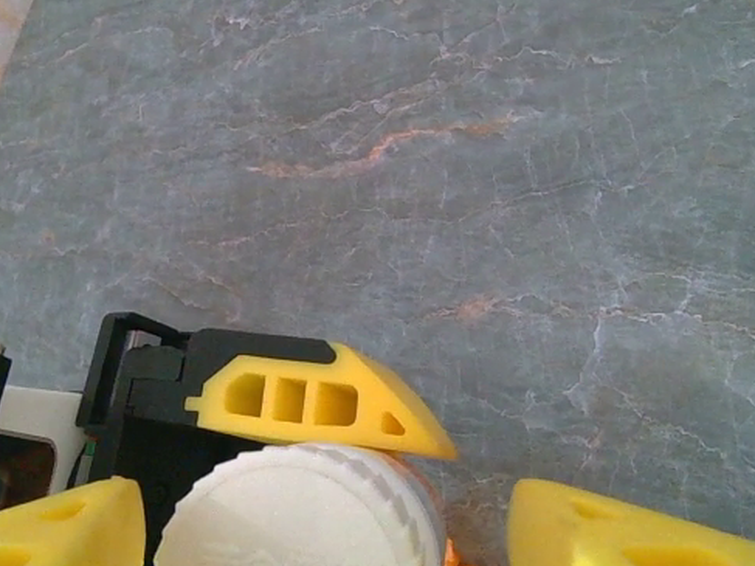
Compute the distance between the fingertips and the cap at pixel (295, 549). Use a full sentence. The separation between the fingertips and the cap at pixel (295, 549) measures 0.9cm.
